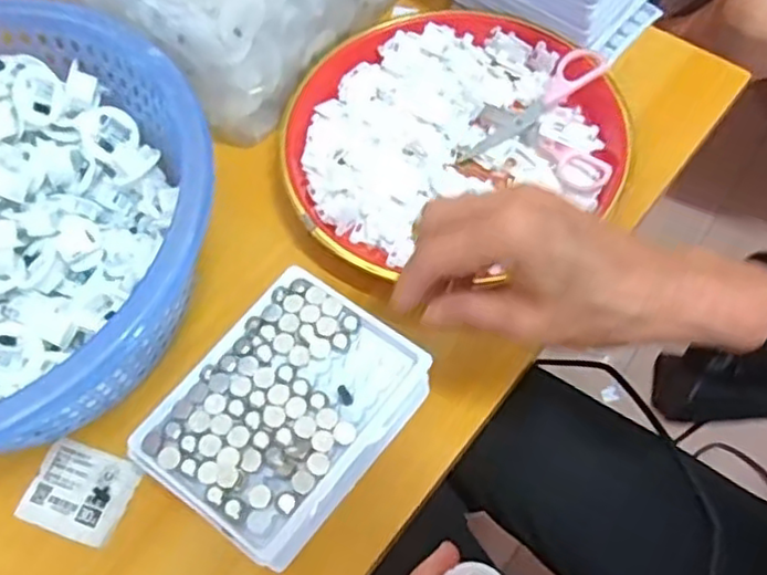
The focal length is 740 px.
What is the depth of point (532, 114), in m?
0.476
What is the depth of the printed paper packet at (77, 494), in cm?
41.5
